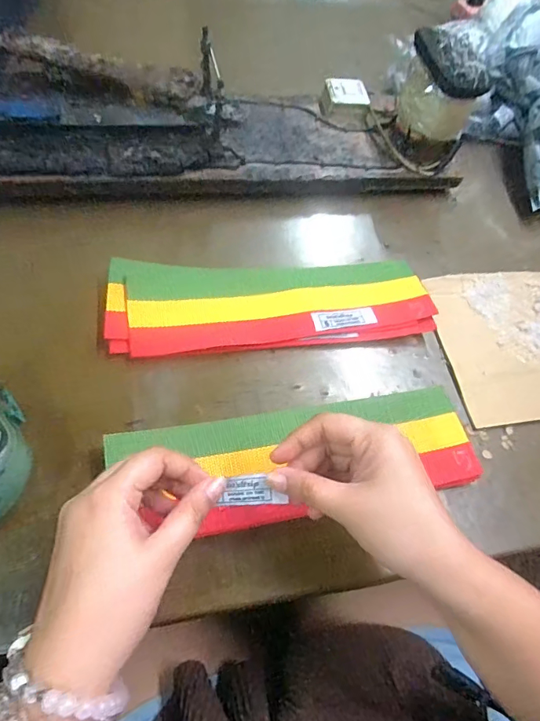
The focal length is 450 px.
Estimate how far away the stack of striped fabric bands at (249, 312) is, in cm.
40.5
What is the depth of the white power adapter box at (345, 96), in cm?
52.6
